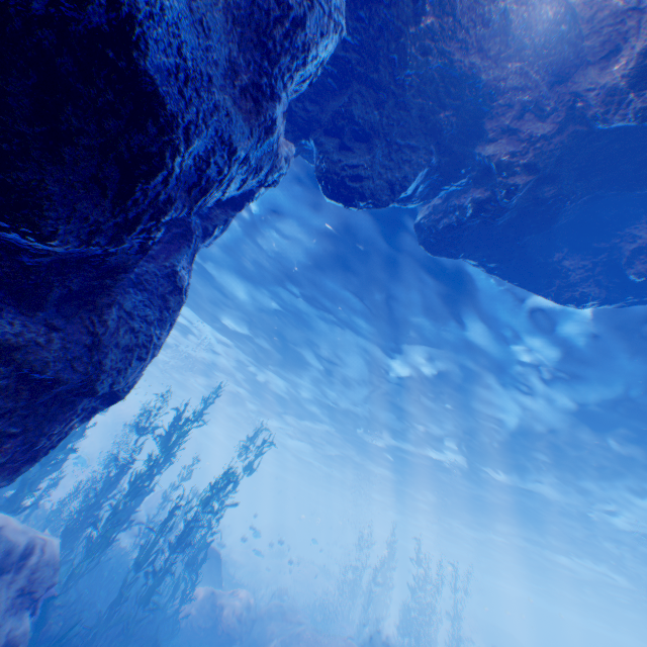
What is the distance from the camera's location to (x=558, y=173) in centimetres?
564

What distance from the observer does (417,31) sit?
4.57 metres

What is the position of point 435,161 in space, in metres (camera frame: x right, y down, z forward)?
(2.12, -3.07, 6.12)

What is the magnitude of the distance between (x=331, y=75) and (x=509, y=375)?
39.8 ft

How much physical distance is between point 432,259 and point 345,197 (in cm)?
485

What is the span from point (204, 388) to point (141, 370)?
3211cm

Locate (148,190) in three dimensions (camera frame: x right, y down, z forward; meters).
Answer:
(-1.40, -1.06, 2.59)

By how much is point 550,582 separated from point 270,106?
5692cm

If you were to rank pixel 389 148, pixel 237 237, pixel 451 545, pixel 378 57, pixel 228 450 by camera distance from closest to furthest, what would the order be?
pixel 378 57, pixel 389 148, pixel 237 237, pixel 451 545, pixel 228 450

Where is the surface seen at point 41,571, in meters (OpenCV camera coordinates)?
(-4.40, 3.88, 5.06)

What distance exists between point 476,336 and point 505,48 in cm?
911

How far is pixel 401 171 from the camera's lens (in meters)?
6.08

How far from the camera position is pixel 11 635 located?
4.57 meters

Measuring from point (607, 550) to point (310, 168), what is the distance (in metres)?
32.7

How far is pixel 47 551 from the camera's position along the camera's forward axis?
514 cm

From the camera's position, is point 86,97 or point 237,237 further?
point 237,237

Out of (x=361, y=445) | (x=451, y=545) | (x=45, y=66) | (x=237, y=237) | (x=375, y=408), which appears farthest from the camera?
(x=451, y=545)

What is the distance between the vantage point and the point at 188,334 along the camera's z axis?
23672mm

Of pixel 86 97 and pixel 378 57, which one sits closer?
pixel 86 97

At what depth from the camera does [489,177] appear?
5.89 m

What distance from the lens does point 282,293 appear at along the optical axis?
48.7 feet

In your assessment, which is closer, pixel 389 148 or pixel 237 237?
pixel 389 148

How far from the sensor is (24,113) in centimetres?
189
